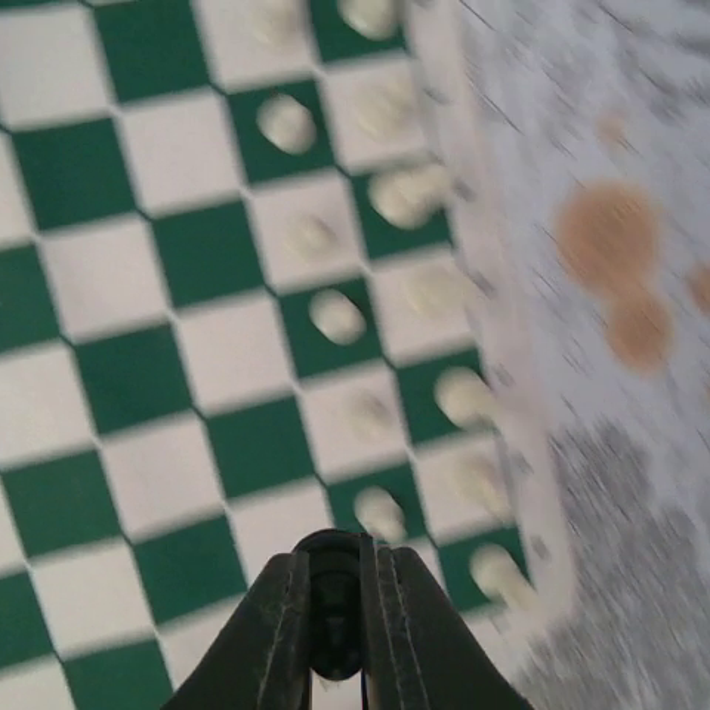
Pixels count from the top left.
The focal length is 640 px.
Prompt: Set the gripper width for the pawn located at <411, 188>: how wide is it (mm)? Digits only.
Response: 22

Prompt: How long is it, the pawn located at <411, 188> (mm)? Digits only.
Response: 32

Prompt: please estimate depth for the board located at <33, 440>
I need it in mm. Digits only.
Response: 224

